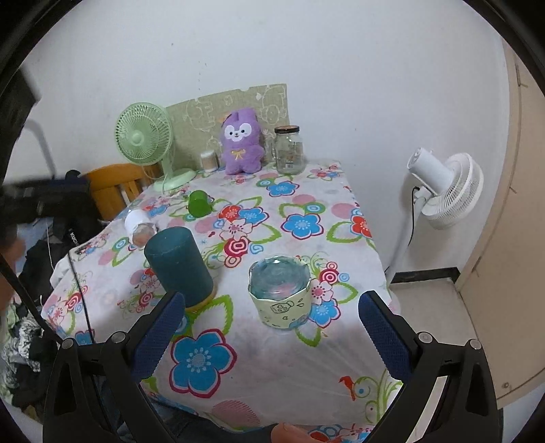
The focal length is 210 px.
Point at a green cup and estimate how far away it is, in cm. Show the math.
Location: (199, 203)
Opposite edges: (199, 189), (200, 217)
Size in the image = √((200 − 199)² + (217 − 189)²) = 28 px
True size ≈ 6.5 cm
Depth = focal length × true size / size in the image = 210 × 6.5 / 28 = 48.8 cm
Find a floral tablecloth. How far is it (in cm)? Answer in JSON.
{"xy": [273, 358], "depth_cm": 20.3}
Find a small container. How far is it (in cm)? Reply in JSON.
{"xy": [208, 159], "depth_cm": 70.7}
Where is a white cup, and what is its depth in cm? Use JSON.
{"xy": [138, 226], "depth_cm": 36.4}
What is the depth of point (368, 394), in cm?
14.9
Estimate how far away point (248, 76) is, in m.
0.555
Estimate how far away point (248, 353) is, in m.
0.210
